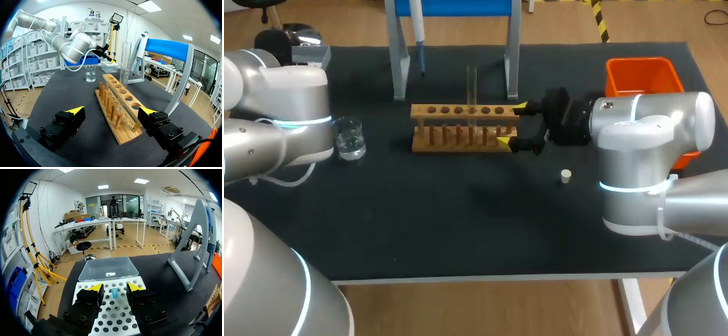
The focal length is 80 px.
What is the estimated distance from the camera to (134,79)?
461 millimetres

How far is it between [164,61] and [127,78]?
3.32 m

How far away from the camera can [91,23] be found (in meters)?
1.31

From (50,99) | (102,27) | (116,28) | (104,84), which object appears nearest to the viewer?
(50,99)

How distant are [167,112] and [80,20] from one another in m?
2.61

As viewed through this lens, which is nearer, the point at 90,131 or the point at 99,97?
the point at 90,131

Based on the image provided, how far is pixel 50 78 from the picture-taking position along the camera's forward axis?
428 millimetres

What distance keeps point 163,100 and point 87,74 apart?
42.0 centimetres

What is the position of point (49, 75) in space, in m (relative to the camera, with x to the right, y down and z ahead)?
(-1.602, -0.183, 1.466)

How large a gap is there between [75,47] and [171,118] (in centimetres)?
53.8

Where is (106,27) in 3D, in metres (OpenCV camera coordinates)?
(-0.116, -1.375, 1.471)

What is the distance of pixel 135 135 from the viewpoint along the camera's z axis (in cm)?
14.8

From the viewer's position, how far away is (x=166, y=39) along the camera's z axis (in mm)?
3055

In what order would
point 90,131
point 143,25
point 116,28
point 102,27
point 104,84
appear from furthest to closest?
1. point 143,25
2. point 116,28
3. point 102,27
4. point 104,84
5. point 90,131

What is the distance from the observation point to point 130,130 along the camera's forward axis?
0.16 meters

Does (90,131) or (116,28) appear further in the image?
(116,28)

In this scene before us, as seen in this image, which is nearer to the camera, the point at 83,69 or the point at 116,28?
the point at 83,69

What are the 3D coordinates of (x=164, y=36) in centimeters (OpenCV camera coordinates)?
(316.8, -274.1, 293.0)

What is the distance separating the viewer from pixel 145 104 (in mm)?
278

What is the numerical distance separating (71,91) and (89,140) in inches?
9.75

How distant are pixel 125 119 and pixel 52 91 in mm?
361

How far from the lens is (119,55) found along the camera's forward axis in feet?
8.23

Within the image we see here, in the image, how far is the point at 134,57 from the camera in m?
0.37
